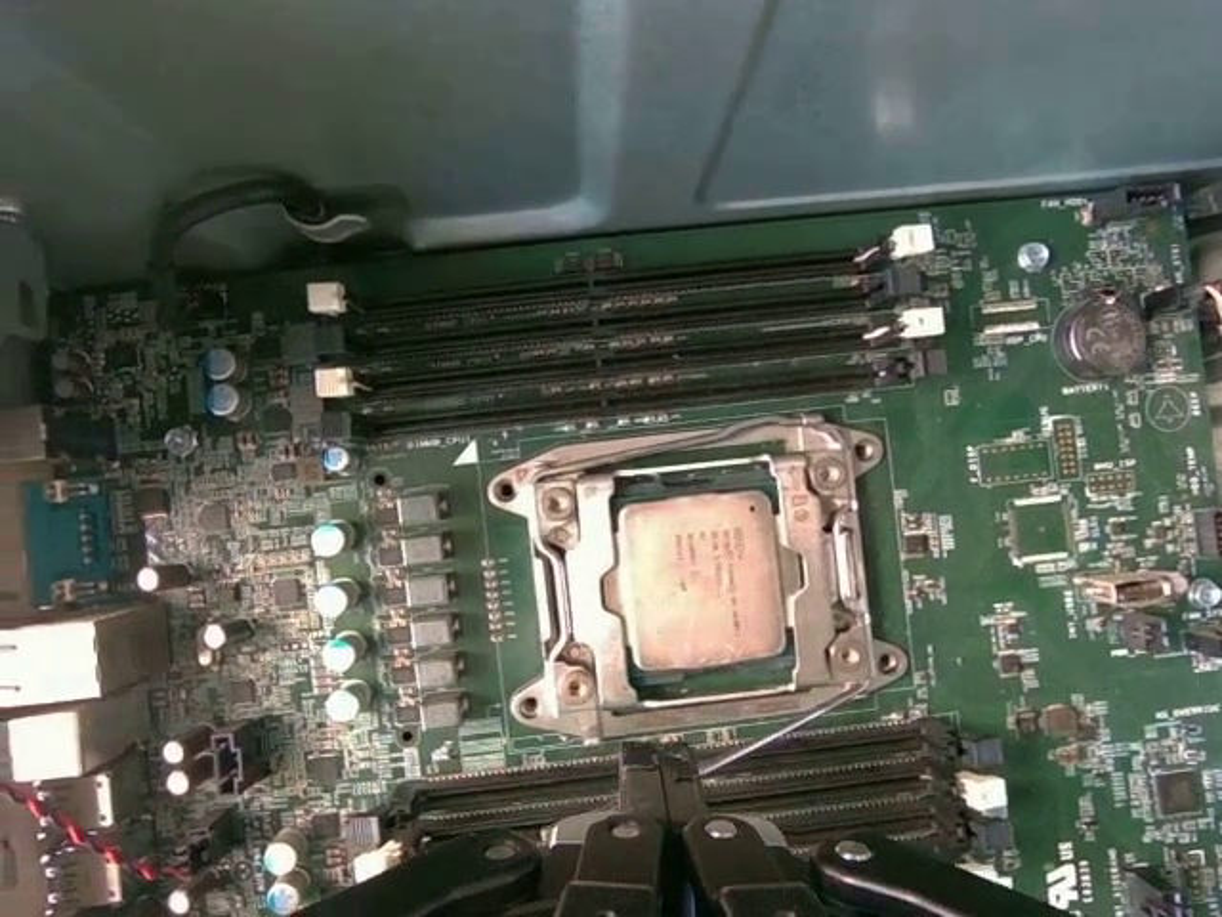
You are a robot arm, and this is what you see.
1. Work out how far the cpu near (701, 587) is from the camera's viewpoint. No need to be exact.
Maybe 7 inches.
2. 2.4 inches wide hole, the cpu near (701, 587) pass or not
Yes.
